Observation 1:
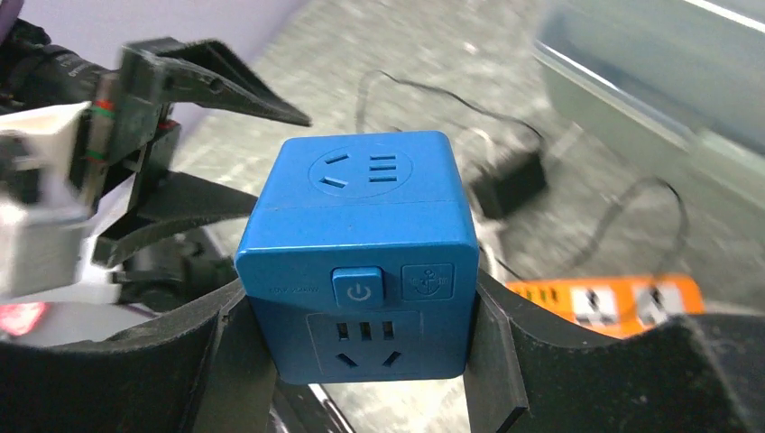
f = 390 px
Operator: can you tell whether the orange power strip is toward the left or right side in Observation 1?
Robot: Right.
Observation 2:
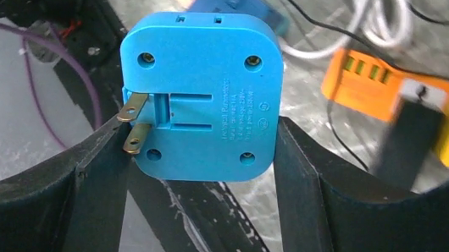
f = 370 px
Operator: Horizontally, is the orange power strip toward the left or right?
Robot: Right.
